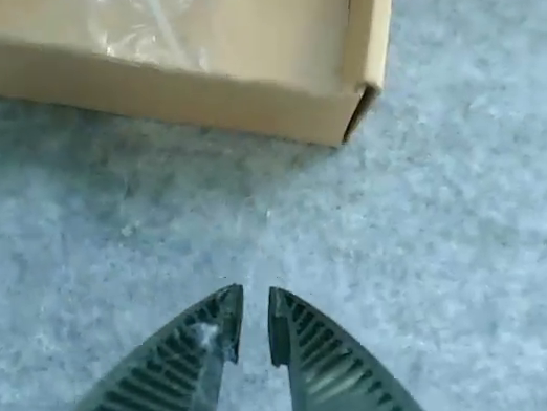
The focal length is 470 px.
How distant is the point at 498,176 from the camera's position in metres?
0.170

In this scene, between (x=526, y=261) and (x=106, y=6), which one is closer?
(x=526, y=261)

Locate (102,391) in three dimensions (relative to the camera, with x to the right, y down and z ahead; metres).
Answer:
(-0.029, 0.032, 0.082)

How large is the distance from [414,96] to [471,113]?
0.022m

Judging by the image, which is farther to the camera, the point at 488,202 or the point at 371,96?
the point at 488,202

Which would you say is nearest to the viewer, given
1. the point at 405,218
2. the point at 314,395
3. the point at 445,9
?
the point at 314,395

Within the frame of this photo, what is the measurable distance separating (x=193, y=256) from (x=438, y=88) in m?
0.112

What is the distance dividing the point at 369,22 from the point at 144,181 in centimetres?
8.8

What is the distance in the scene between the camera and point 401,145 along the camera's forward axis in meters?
0.172

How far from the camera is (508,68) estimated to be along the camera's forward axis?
186 millimetres

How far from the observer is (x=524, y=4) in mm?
198

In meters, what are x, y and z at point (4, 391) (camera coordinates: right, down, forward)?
(-0.077, 0.054, 0.138)

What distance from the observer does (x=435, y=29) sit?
191 millimetres

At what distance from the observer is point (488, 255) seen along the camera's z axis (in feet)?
0.526

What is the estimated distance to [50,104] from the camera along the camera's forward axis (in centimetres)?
16.8

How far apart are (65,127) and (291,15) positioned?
0.095 metres

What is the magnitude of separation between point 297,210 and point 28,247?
0.086 metres

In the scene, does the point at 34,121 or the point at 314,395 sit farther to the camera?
the point at 34,121

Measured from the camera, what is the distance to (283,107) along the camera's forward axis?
6.01 inches

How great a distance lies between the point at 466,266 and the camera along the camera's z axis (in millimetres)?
159

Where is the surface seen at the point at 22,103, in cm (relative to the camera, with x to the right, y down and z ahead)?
(-8.7, -3.5, 16.8)

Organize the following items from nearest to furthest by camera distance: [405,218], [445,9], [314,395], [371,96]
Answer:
1. [314,395]
2. [371,96]
3. [405,218]
4. [445,9]

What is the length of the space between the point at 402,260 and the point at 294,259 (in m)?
0.037
